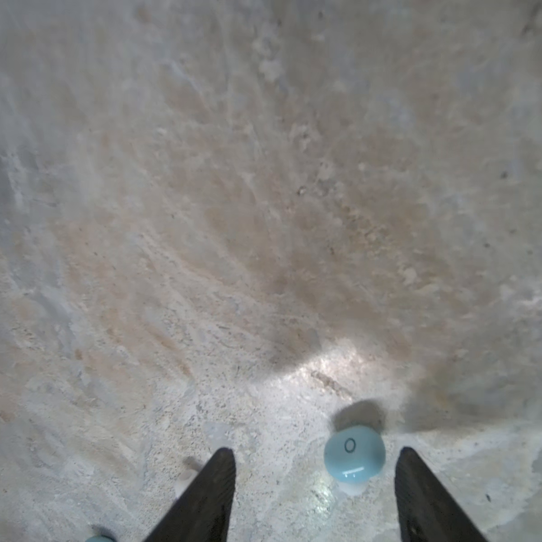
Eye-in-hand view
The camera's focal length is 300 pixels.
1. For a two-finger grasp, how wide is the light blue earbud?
Roughly 2.1 centimeters
